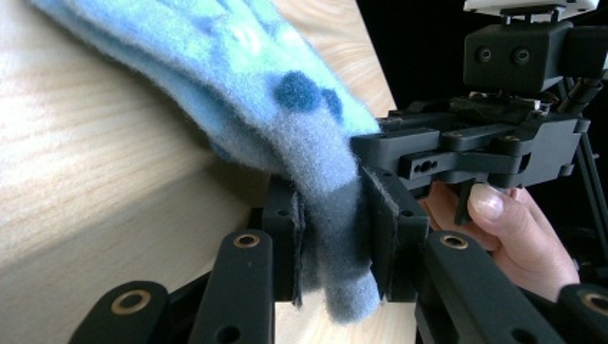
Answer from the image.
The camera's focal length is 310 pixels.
Depth-wise, of the surface at <30, 70> and the surface at <367, 146>, the nearer is the surface at <30, 70>.
The Euclidean distance from the surface at <367, 224> to the surface at <30, 70> measures 3.6 inches.
The camera sees the surface at <58, 237> at a depth of 2.6 inches.
The z-distance from the camera to the surface at <109, 40> is 3.2 inches.
